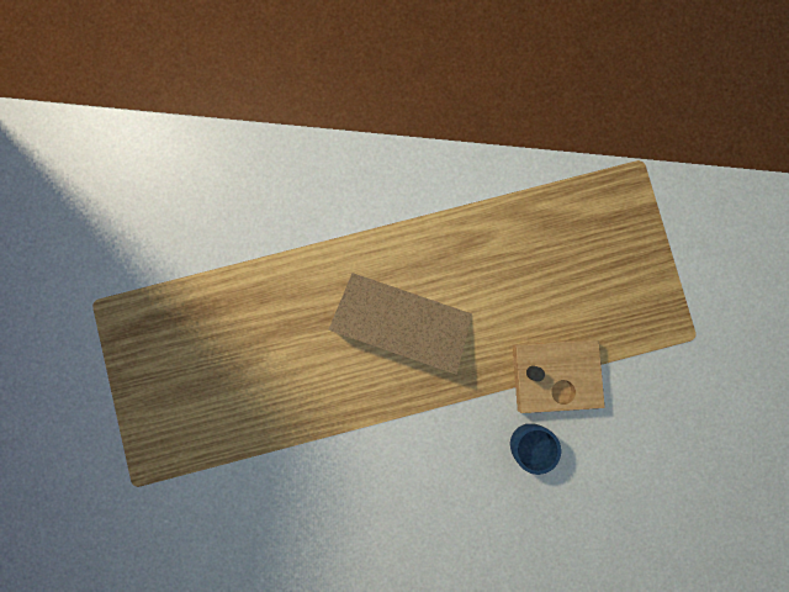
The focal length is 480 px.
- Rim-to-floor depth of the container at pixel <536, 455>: 2 cm
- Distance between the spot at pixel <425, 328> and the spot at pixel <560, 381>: 15 cm
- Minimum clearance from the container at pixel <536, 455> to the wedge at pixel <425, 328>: 9 cm
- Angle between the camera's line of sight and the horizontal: 86 deg
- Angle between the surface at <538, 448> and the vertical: 90 deg
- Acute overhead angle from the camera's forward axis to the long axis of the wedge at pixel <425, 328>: 72 deg
